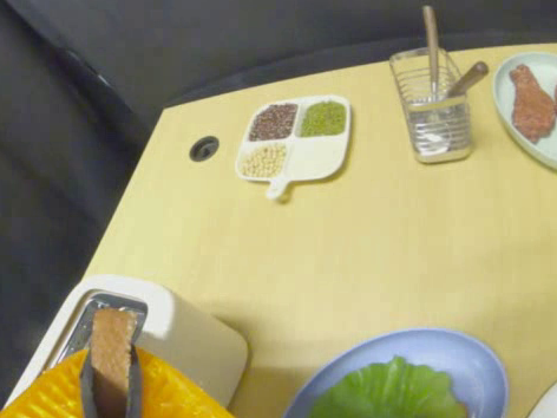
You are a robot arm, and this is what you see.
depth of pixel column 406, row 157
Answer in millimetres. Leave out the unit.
462
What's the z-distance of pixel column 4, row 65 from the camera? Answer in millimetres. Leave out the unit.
558
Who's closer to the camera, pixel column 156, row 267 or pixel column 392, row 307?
pixel column 392, row 307
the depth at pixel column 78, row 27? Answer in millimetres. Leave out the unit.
607
